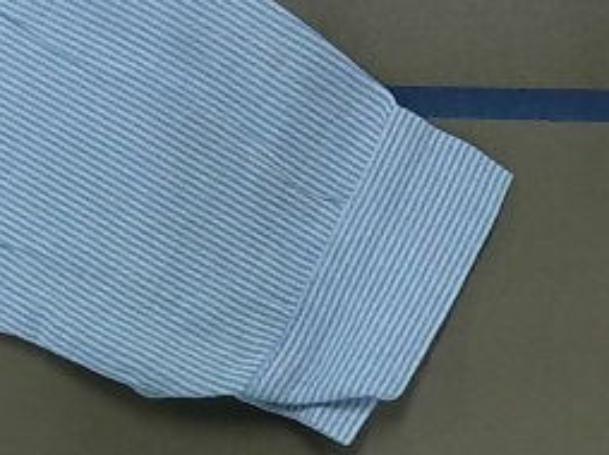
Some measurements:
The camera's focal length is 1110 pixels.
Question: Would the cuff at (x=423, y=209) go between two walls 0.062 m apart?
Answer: yes

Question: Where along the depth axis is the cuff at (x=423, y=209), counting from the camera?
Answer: around 35.1 cm

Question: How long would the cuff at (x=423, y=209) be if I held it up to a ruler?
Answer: around 10.2 cm

